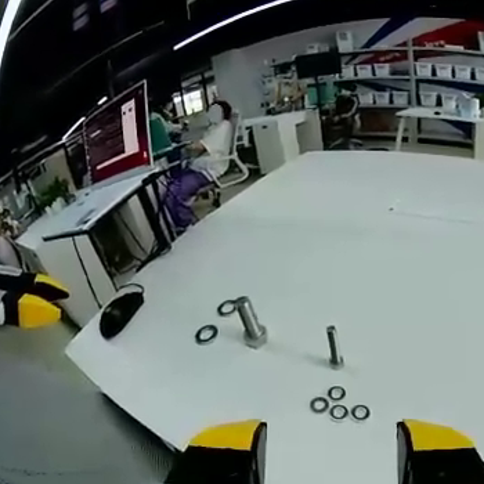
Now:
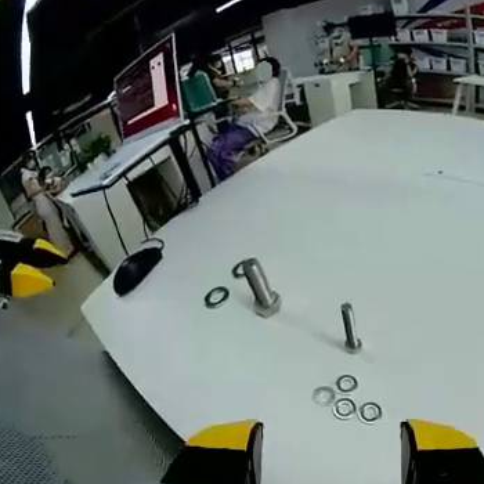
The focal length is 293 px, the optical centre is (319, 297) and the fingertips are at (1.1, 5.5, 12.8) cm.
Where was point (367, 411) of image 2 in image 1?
[358, 412]
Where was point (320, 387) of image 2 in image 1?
[315, 398]
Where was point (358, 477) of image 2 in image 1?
[359, 465]
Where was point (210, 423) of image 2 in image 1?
[214, 423]
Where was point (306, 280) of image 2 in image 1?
[290, 311]
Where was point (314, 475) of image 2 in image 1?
[321, 469]
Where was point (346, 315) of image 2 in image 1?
[331, 336]
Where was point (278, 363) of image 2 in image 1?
[274, 383]
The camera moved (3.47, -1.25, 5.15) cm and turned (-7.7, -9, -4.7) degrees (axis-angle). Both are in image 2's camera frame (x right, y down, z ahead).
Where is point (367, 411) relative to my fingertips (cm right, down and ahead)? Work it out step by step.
Same point in image 1: (358, 412)
Lens distortion: small
Corrected for the turn = (358, 412) rotated by (7.7, 9, 4.7) degrees = (395, 376)
Parallax in y = 376 − 411 = -35 px
Pixels from centre = 376 − 297 = 79 px
Depth = (focal length × move down − pixels from centre × move ahead) ÷ parallax = (293 × (-1.25) − 79 × 5.15) ÷ (-35) = (-366.25 − 406.85) ÷ (-35) = -773.1 ÷ (-35) = 22.1 cm
Right of the camera ≈ 3.9 cm
Down from the camera ≈ 9.2 cm
Offset = (right, down, depth) − fingertips = (3.9, 9.2, 22.1) − (1.1, 5.5, 12.8) = (2.8, 3.7, 9.3) cm
Would the fingertips close on that exact spot? no
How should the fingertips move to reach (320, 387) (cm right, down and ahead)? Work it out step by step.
Same point in image 1: (315, 398)
Lens distortion: small
Corrected for the turn = (315, 398) rotated by (7.7, 9, 4.7) degrees = (354, 357)
Parallax in x = 354 − 320 = 34 px
Pixels from centre = 354 − 319 = 35 px
Depth = (focal length × move right − pixels from centre × move ahead) ÷ parallax = (293 × 3.47 − 35 × 5.15) ÷ 34 = (1016.71 − 180.25) ÷ 34 = 836.46 ÷ 34 = 24.6 cm
Right of the camera ≈ 0.1 cm
Down from the camera ≈ 7.9 cm
Offset = (right, down, depth) − fingertips = (0.1, 7.9, 24.6) − (1.1, 5.5, 12.8) = (-1.0, 2.4, 11.8) cm
Would the fingertips close on that exact spot? no
